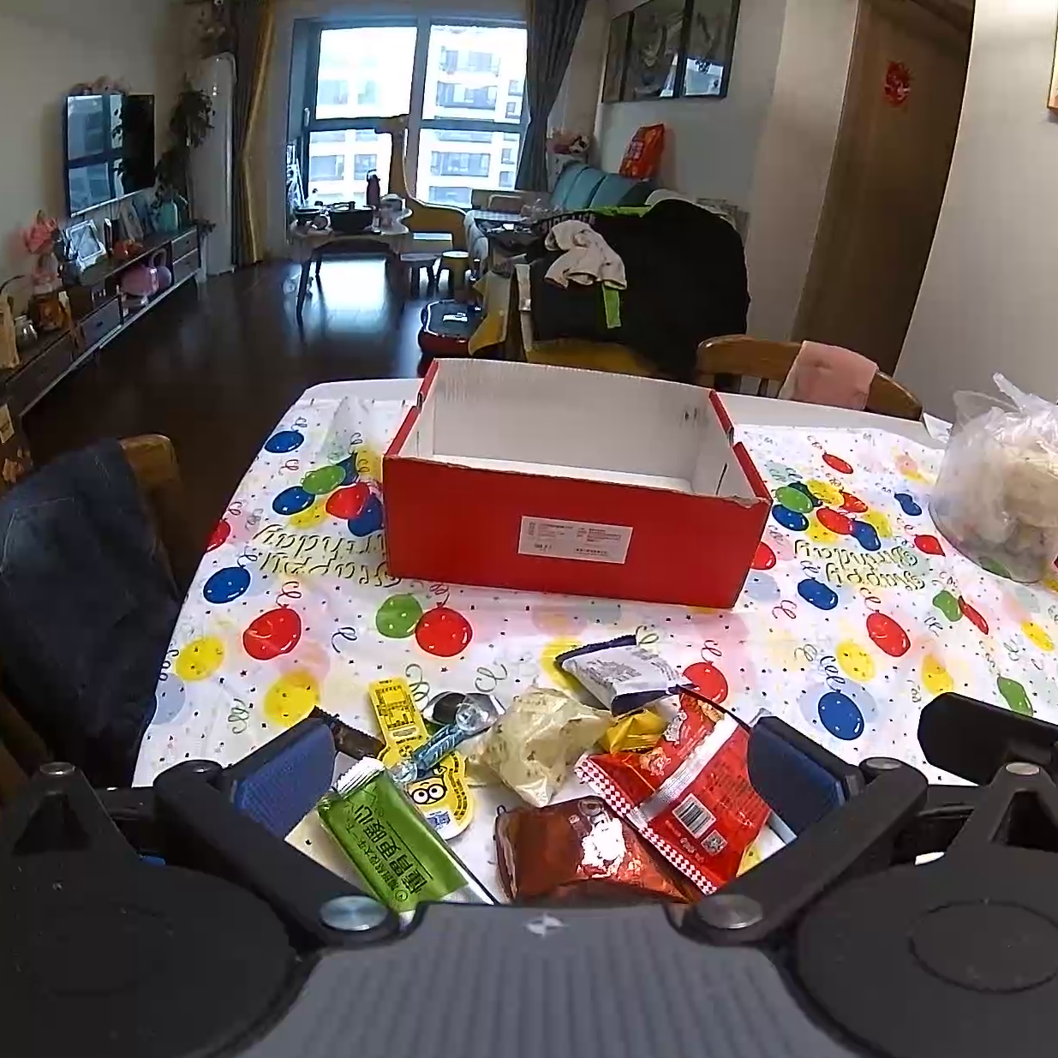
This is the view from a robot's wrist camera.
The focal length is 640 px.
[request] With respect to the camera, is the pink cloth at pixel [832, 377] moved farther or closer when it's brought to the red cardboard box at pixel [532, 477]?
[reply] closer
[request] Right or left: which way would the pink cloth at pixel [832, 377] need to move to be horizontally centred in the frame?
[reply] left
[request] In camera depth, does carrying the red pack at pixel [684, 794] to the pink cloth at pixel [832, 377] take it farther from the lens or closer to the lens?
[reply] farther
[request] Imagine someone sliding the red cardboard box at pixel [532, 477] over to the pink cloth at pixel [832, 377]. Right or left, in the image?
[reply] right
